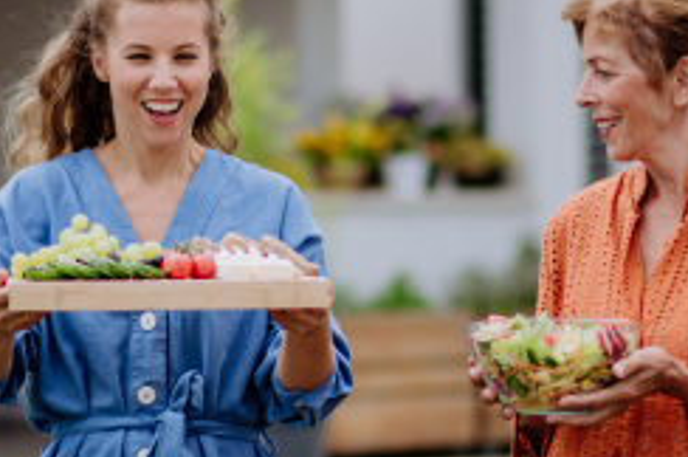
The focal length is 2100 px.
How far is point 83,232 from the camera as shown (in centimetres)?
245

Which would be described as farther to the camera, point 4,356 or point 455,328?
point 455,328

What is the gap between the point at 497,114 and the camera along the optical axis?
429 inches

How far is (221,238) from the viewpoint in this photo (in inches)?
101

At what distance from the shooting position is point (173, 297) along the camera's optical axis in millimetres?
2344

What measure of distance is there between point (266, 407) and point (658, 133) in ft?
1.88

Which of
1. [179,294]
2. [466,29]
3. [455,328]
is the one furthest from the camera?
[466,29]

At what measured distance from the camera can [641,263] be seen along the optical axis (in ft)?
8.29

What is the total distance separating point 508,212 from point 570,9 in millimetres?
7700

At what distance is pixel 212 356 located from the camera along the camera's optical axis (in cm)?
251

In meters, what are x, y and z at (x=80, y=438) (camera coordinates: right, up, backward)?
(-0.31, -0.25, -2.49)

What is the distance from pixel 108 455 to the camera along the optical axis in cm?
246

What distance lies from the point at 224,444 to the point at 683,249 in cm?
59

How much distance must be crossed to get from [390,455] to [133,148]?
261 inches

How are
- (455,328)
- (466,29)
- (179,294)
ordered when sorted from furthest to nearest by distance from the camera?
1. (466,29)
2. (455,328)
3. (179,294)

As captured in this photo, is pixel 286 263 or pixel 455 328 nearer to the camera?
pixel 286 263

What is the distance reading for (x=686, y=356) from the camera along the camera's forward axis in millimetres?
2421

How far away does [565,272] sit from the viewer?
2.61 metres

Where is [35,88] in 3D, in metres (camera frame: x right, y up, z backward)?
(-0.40, 0.18, -2.73)

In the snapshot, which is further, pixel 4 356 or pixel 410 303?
pixel 410 303

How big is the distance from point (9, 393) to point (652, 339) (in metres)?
0.77

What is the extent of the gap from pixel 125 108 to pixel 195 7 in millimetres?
147

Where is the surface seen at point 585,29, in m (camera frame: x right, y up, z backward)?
(0.29, 0.24, -2.51)
